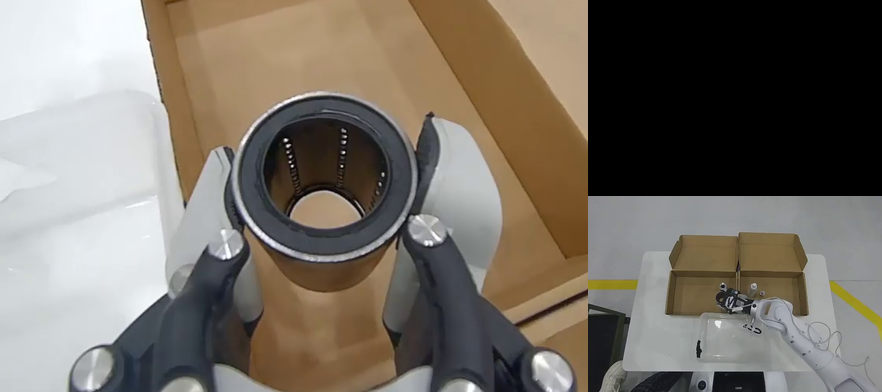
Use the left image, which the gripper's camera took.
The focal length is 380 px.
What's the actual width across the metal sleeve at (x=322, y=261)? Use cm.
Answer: 5.0
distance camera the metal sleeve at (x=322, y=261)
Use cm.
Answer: 9.5
